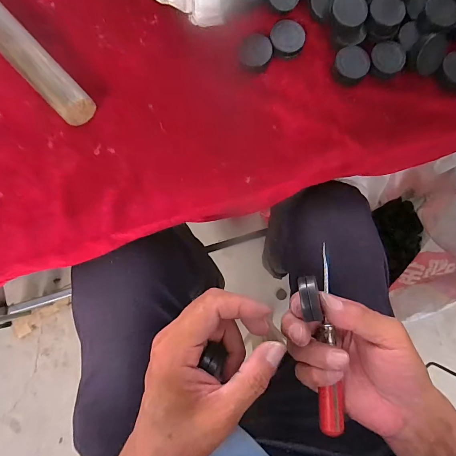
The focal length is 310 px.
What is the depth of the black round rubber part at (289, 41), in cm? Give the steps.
Opposite edges: (287, 19), (287, 57)
Actual size ≈ 3.5 cm
Apparent size = 57 − 19 = 38 px
Depth = focal length × actual size ÷ apparent size = 310 × 3.5 ÷ 38 = 28.6 cm
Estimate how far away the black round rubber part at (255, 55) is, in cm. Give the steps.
Opposite edges: (256, 33), (257, 72)
Actual size ≈ 3.5 cm
Apparent size = √((257 − 256)² + (72 − 33)²) = 39 px
Depth = focal length × actual size ÷ apparent size = 310 × 3.5 ÷ 39 = 27.8 cm
